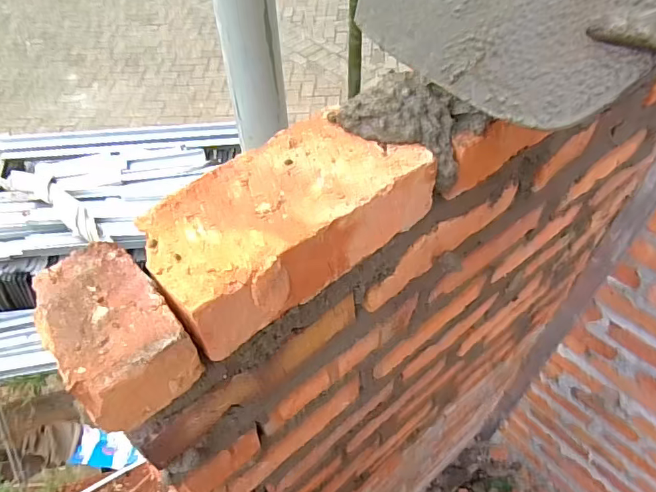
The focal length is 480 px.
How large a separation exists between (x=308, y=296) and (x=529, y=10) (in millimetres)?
168

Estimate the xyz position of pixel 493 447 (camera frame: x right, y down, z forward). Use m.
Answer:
(0.460, 0.568, 1.323)

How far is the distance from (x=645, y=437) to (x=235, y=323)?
104.5 cm

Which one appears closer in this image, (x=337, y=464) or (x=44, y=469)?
(x=337, y=464)

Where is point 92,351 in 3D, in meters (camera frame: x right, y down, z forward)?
(-0.100, 0.045, 0.196)

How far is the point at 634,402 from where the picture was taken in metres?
0.932

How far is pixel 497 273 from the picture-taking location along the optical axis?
491mm

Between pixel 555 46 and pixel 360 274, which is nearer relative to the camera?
pixel 555 46

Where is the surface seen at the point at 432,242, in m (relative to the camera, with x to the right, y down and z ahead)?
(0.068, -0.001, 0.323)

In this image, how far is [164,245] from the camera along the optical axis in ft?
0.764

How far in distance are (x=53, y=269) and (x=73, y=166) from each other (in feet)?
7.647

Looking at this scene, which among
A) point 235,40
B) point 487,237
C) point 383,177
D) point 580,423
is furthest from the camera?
point 235,40

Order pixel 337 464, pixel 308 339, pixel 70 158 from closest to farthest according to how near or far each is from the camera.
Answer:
1. pixel 308 339
2. pixel 337 464
3. pixel 70 158

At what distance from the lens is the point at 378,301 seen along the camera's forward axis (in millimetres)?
318

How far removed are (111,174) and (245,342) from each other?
2275 millimetres

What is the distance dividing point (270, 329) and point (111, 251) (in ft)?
0.291

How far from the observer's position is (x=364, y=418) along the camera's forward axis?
0.468m

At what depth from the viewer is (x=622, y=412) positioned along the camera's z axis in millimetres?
961

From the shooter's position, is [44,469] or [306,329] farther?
[44,469]

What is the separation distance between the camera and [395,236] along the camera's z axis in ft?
0.942

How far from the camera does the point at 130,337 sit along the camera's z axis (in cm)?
20.0

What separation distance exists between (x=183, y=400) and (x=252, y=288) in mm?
71

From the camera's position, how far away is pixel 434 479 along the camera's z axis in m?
1.269
